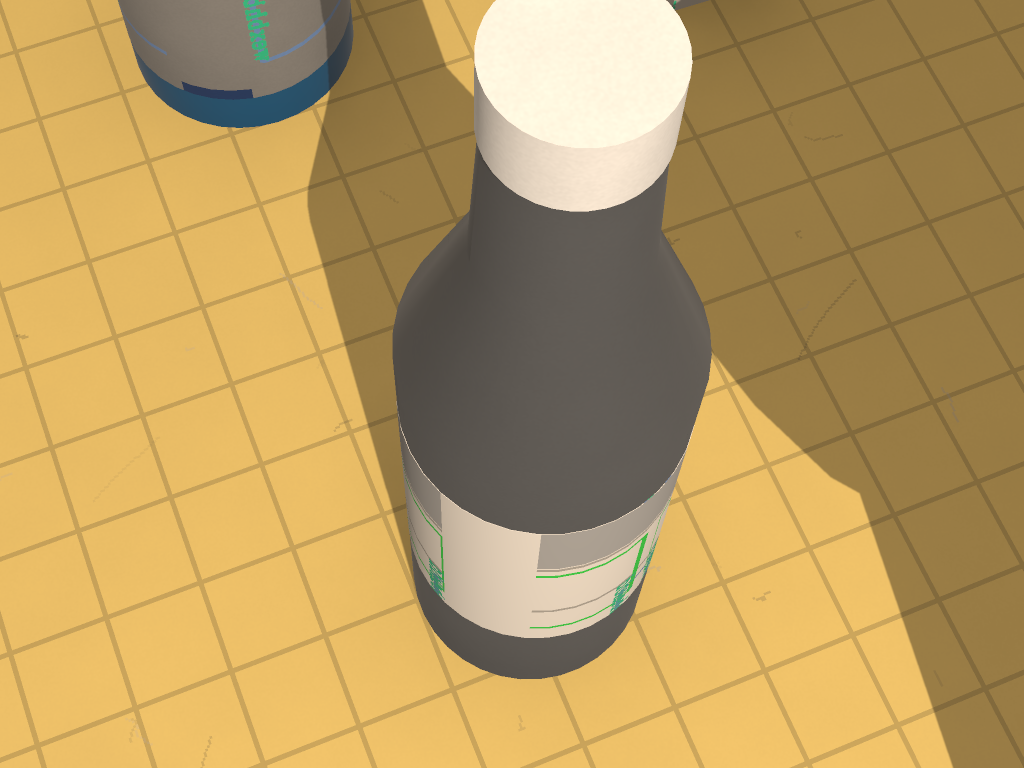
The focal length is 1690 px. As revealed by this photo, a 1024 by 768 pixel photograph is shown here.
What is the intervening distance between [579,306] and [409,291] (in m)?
0.05

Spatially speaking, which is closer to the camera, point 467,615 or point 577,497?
point 577,497

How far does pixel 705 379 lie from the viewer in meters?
0.31

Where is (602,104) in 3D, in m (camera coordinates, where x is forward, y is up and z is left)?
(0.229, 0.038, -0.012)

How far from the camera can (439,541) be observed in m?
0.36

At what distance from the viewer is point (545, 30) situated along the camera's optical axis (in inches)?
9.19

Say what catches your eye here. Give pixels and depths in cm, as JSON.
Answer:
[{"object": "bottle", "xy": [552, 342], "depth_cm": 27.7}]

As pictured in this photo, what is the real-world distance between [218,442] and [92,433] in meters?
0.03

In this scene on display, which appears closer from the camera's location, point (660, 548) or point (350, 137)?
point (660, 548)

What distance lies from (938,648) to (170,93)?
0.26m

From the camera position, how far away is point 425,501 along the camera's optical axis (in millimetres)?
345

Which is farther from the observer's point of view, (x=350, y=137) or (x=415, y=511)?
(x=350, y=137)

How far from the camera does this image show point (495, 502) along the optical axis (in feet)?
1.03

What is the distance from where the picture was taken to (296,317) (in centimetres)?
47.1

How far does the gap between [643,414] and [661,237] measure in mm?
32

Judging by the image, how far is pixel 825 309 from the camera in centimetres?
47.6

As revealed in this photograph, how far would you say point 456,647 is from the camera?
0.43 m

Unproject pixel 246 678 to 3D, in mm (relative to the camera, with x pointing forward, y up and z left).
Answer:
(430, -75, 67)
